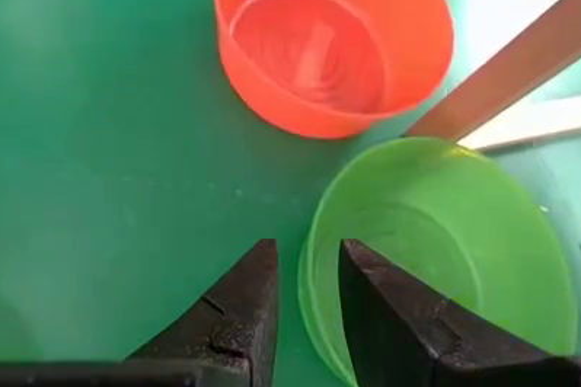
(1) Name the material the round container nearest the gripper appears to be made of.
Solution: Thin, smooth plastic
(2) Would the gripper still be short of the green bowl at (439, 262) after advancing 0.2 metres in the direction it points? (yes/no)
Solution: No
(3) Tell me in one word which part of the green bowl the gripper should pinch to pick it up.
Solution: Rim
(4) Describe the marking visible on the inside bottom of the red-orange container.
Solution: It has faint curved, ring-like lines with a pale streak of reflected light across them.
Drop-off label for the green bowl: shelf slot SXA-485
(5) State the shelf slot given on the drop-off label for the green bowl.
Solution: The green bowl should go to shelf slot SXA-485.
